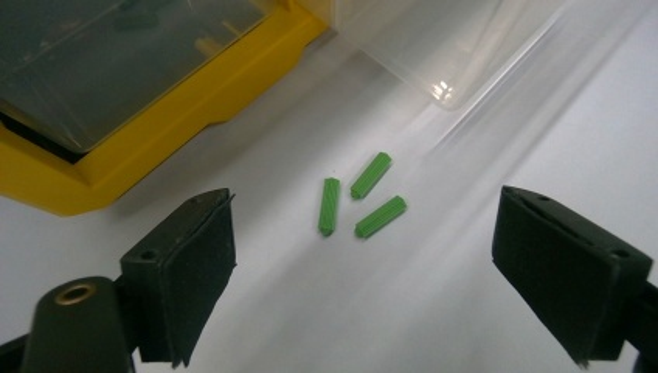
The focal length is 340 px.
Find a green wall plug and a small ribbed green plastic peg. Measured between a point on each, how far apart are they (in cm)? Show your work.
Green wall plug: pixel (393, 207), depth ~ 14.8 cm
Small ribbed green plastic peg: pixel (332, 184), depth ~ 15.3 cm
Offset across the image ~ 2.8 cm
Depth offset = 15.3 - 14.8 = 0.5 cm
Straight-line distance = sqrt(offset across the image**2 + depth offset**2) = sqrt(2.8**2 + 0.5**2) = 2.8 cm
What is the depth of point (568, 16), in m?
0.191
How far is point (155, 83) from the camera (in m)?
0.165
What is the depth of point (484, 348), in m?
0.130
